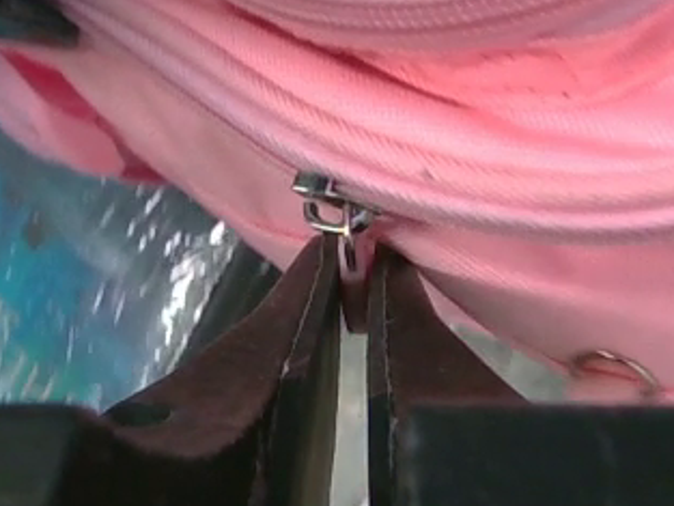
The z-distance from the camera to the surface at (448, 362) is 3.6 in.
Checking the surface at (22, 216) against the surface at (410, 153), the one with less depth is the surface at (410, 153).
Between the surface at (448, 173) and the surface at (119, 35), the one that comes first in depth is the surface at (448, 173).
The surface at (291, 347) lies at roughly 3.8 in from the camera.
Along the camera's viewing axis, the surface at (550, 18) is 4.0 in out.
